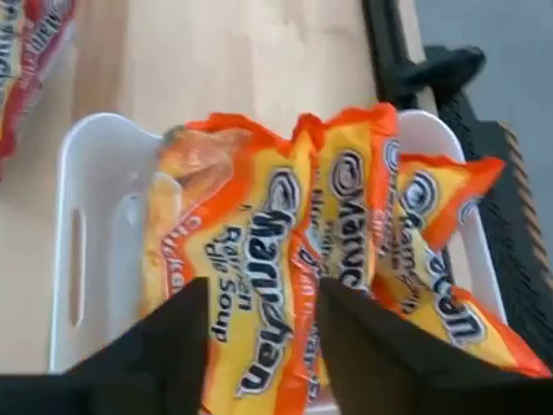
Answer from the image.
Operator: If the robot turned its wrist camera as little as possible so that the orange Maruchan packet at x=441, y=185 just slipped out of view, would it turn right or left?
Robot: left
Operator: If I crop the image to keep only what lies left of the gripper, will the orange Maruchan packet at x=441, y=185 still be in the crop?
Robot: no
